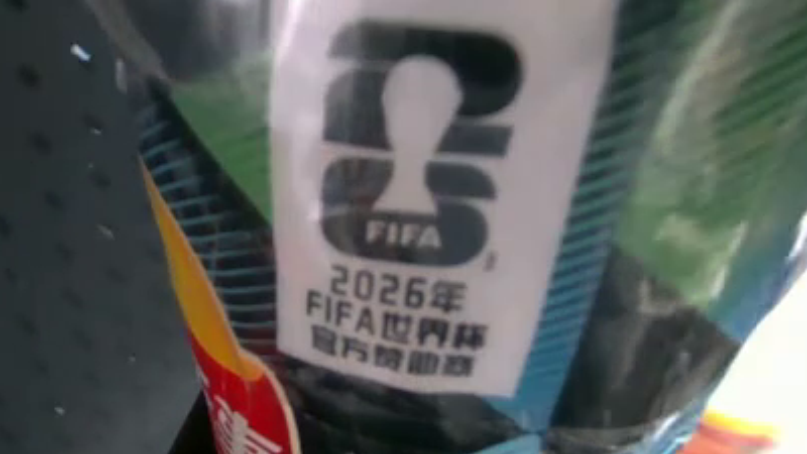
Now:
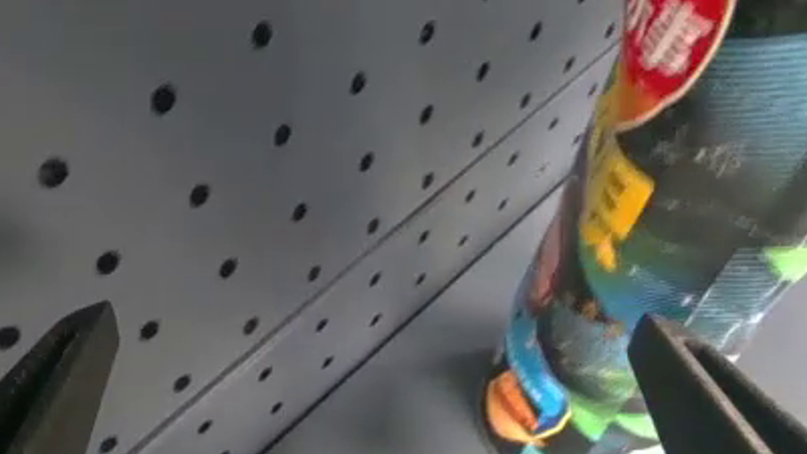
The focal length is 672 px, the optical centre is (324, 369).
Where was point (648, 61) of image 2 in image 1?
moved
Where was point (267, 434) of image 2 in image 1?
out of view
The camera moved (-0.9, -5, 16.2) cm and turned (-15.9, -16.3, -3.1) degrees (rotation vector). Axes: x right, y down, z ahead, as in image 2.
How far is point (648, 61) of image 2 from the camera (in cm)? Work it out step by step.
In image 1: it moved, so can't triangulate
Depth by eye ~ 10.3 cm
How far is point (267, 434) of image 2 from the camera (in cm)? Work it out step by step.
In image 1: out of view, so can't triangulate
Depth by eye ~ 22.4 cm
